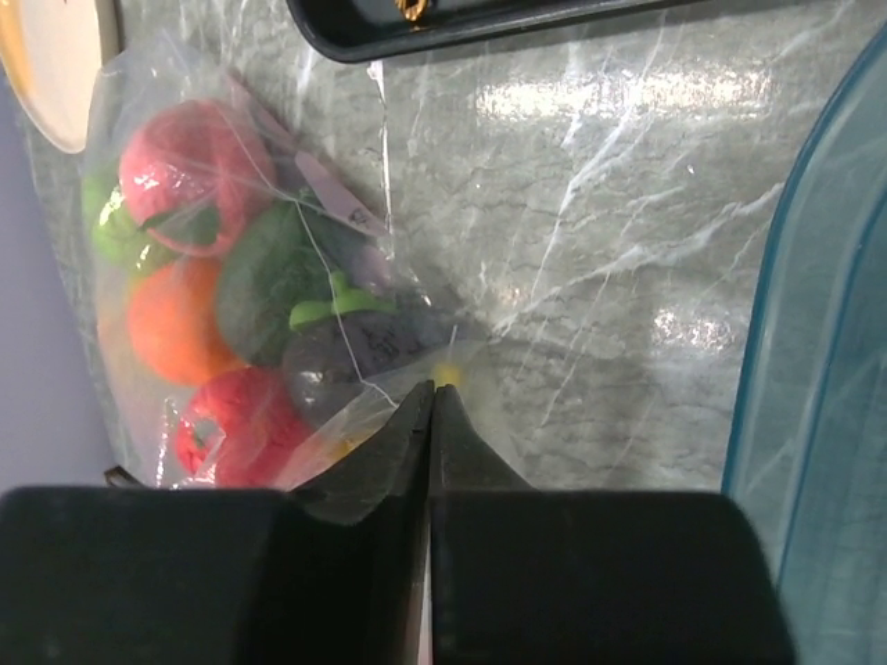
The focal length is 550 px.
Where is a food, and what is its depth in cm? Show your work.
Location: (171, 322)
Edges: (167, 266), (192, 384)
Size in the image = sqrt((192 - 167)^2 + (384 - 266)^2) = 121 px
Actual size: about 6.0 cm
Depth = focal length * actual size / size in the image = 550 * 6.0 / 121 = 27.3 cm
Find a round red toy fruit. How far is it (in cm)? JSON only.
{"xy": [241, 416], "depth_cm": 25.2}
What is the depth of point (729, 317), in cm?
17.6
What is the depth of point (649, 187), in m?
0.180
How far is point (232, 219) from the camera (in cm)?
25.9
